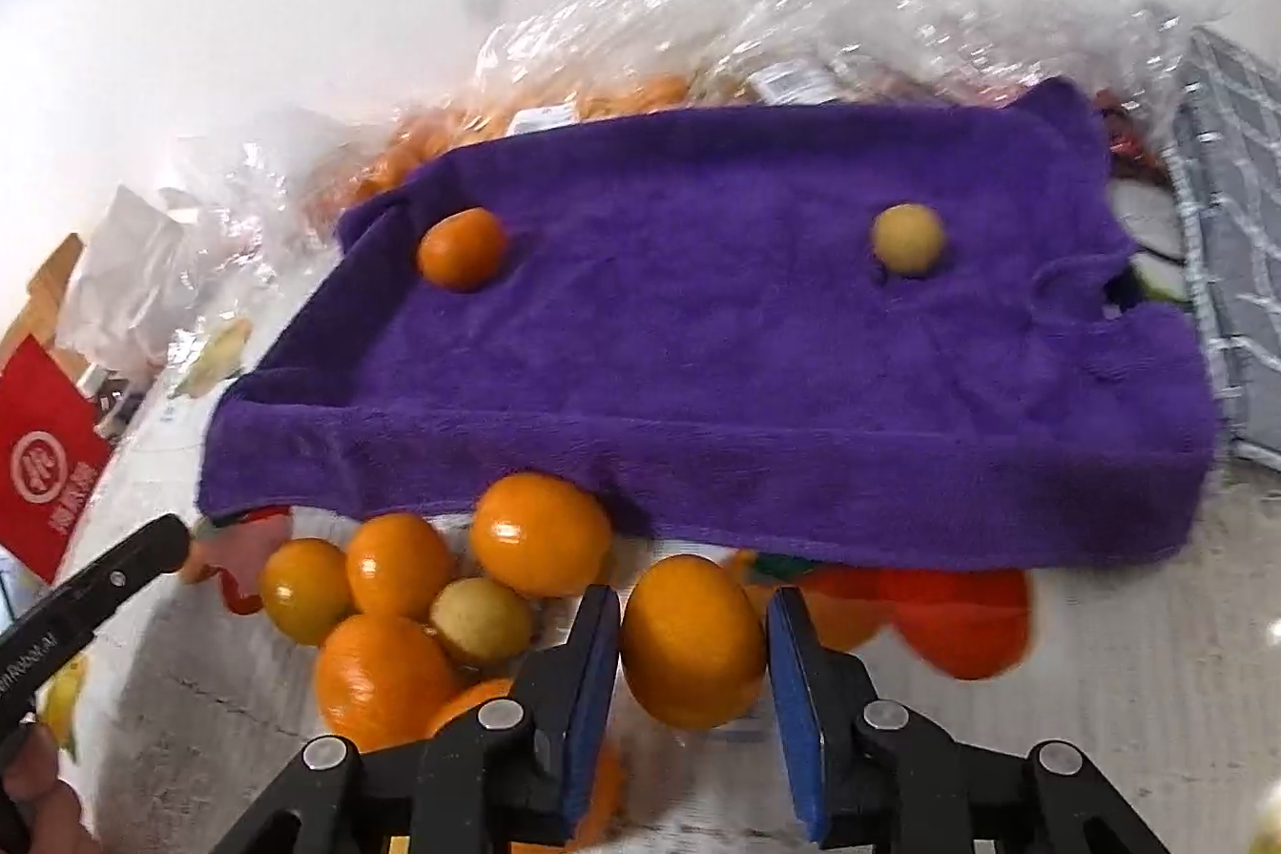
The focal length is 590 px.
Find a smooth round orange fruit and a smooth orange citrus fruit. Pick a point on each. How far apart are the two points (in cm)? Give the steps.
Smooth round orange fruit: pixel (540, 535), depth ~ 13.8 cm
Smooth orange citrus fruit: pixel (382, 673), depth ~ 11.4 cm
Gap in the image plane ~ 4.6 cm
Depth gap = 13.8 - 11.4 = 2.4 cm
Total distance = sqrt(gap in the image plane**2 + depth gap**2) = sqrt(4.6**2 + 2.4**2) = 5.2 cm
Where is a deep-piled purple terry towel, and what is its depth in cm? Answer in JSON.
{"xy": [689, 341], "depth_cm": 19.9}
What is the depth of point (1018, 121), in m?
0.212
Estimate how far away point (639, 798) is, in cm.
11.9
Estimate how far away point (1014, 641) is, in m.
0.122
